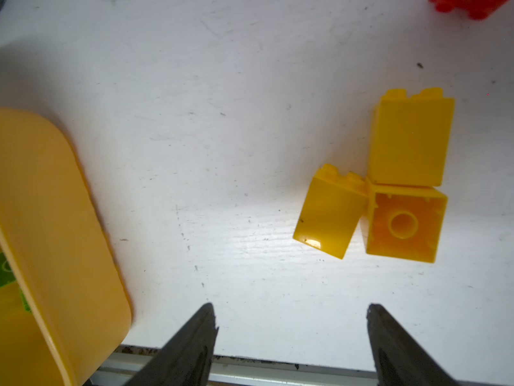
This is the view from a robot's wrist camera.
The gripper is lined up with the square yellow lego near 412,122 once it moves 6.0 cm right and 6.9 cm up.
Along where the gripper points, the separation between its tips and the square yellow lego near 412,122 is 4.2 cm.
